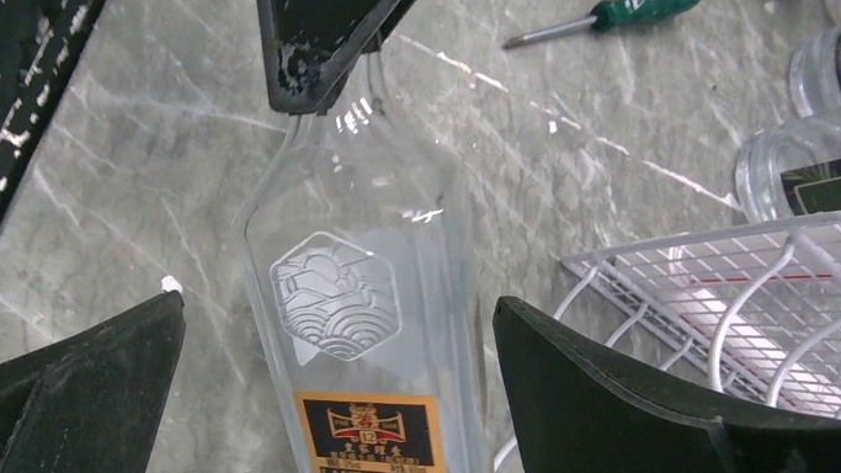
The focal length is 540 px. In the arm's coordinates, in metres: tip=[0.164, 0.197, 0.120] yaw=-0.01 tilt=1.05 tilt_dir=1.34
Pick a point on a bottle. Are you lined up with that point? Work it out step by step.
Bottle: at (355, 375)
Where the gripper would land if lowered straight down: (327, 309)
Error right in the picture ≈ 0.010 m
Error up in the picture ≈ -0.019 m
Picture right, in the arm's axes = (cos(yaw), sin(yaw)) = (cos(-0.01), sin(-0.01)) = (1.000, -0.010)
Picture up, in the arm's axes = (-sin(yaw), cos(yaw)) = (0.010, 1.000)
Move = error right * picture right + error up * picture up = 0.010 * (1.000, -0.010) + (-0.019) * (0.010, 1.000) = (0.010, -0.019) m
Target = tip + move = (0.164, 0.197) + (0.010, -0.019) = (0.174, 0.178) m
Distance to move = sqrt(0.010^2 + (-0.019)^2) = 0.021 m
Lined up (within 0.02 m)? 0.021 >= 0.02, so no
